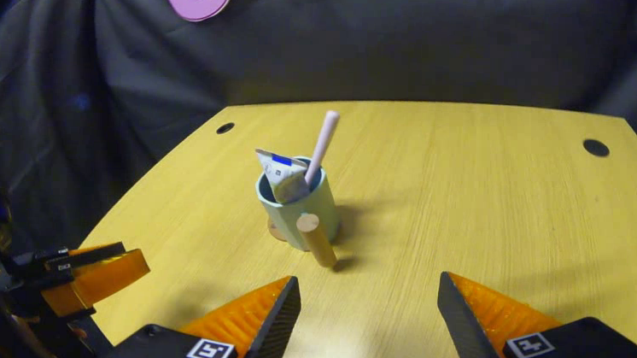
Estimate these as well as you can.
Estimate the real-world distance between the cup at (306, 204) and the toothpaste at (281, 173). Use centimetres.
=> 5.7 cm
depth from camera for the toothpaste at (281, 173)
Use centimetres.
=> 25.1 cm
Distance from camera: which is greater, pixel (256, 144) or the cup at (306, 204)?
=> pixel (256, 144)
